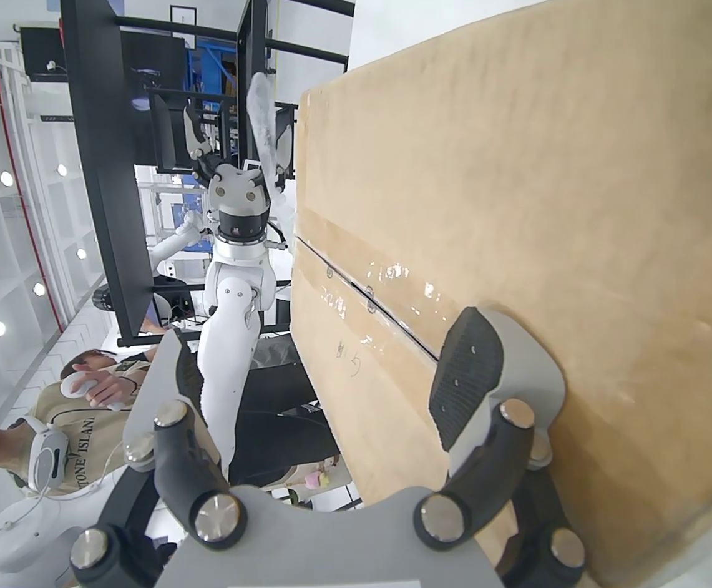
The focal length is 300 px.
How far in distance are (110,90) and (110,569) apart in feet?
3.074

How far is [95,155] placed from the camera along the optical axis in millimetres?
565

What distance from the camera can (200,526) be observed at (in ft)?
0.186

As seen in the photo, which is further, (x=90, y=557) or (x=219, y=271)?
(x=219, y=271)

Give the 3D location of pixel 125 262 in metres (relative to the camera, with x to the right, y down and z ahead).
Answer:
(-0.565, -0.071, 0.702)

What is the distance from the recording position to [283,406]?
2.934 feet

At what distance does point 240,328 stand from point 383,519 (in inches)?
16.51

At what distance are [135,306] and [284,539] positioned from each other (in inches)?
35.36

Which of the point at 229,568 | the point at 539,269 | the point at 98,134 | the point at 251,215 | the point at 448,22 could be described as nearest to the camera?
the point at 229,568

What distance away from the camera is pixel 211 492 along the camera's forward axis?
0.208 ft

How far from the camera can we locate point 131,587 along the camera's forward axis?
0.055 metres

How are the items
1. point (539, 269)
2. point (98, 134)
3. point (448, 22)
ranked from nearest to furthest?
point (539, 269), point (448, 22), point (98, 134)

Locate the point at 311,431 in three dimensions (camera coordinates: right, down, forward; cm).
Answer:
(-14.3, 41.8, 88.4)

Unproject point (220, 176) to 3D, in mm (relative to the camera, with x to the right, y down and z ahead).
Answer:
(-172, -141, 368)

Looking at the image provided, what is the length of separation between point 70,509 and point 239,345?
343mm

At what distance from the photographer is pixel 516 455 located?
6.9 centimetres

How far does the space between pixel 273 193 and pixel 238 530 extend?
15.20 inches

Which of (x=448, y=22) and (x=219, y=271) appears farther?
(x=219, y=271)

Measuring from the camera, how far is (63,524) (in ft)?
1.255

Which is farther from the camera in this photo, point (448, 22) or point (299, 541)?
point (448, 22)

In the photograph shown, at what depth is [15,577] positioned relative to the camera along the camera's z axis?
306 mm

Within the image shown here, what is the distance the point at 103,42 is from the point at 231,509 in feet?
3.136

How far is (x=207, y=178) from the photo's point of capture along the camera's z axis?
0.371 meters
